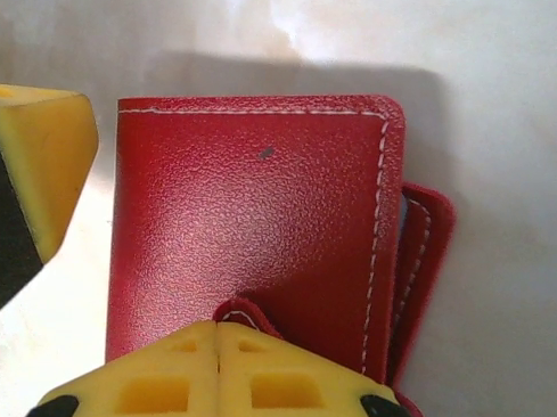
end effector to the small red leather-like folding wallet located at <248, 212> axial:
0.8 cm.
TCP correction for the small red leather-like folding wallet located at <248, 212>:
Right 0.5 cm, then up 2.8 cm.
